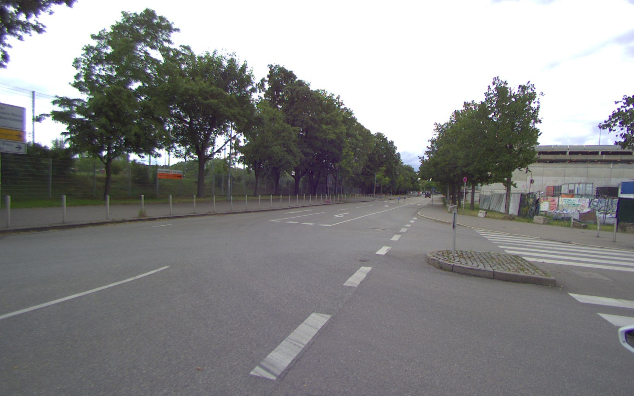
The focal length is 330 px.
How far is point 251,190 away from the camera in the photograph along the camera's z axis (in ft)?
127

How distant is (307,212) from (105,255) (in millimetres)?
14153

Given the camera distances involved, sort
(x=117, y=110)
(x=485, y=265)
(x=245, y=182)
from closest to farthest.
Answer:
(x=485, y=265), (x=117, y=110), (x=245, y=182)

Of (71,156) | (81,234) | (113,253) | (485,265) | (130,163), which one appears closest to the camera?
(485,265)

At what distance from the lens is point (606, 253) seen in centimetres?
984

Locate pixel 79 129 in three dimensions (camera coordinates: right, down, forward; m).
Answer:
(-13.88, -3.96, 18.77)

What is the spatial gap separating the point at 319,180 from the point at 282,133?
36.5 m

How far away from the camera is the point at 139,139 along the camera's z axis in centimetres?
1948

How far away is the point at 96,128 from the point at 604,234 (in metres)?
25.4

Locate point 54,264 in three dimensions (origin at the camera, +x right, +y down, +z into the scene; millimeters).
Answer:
(-5085, 1173, 6236)

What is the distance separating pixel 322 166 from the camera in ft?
171

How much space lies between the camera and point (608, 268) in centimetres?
768

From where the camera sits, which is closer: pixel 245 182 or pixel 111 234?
pixel 111 234

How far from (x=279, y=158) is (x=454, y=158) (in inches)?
713

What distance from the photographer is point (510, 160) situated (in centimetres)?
2449

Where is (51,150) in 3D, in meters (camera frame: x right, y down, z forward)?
(-16.49, -2.97, 20.04)

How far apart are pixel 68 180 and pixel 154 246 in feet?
57.2

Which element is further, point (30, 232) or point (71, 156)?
point (71, 156)

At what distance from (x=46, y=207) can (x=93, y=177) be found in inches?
374

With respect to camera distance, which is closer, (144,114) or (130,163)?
(144,114)

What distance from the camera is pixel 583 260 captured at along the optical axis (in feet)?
28.0

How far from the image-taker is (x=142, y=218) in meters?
13.4

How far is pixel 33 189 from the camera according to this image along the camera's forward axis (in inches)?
709
